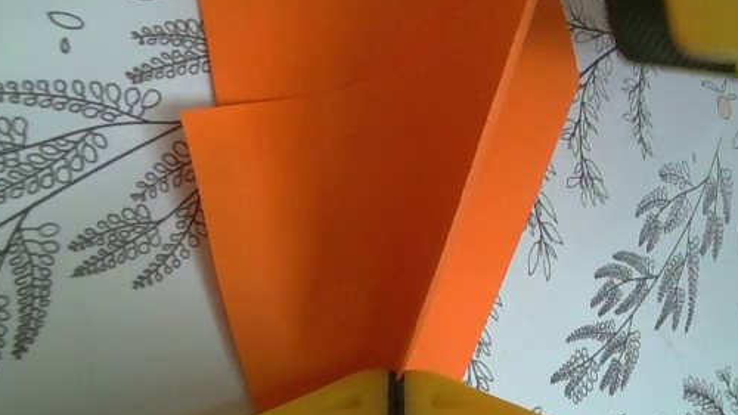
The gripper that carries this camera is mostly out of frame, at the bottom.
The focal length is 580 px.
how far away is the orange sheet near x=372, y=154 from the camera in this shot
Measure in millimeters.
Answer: 100 millimetres.
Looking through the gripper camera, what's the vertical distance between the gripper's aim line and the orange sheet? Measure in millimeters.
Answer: 33 millimetres up.
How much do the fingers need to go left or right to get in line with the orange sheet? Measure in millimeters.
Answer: 4 millimetres to the left.
